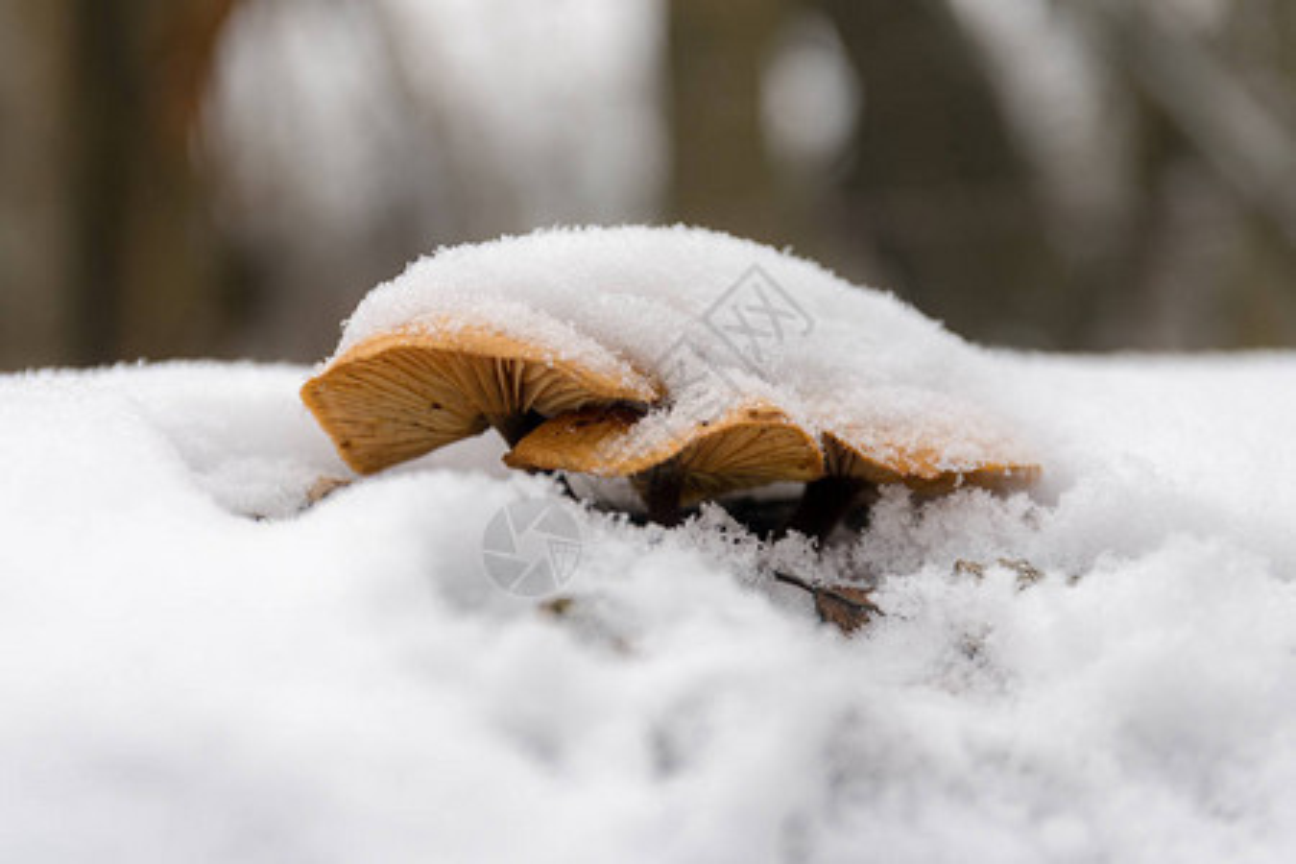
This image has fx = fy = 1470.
Q1. Judging true size rather than image size, which is larger, the cluster of mushrooms or the mushroom cap at x=450, y=390?
A1. cluster of mushrooms

Q2. What's the distance to the mushroom cap at x=450, y=390 from the camera position? Use cm. Number only.
A2. 19.9

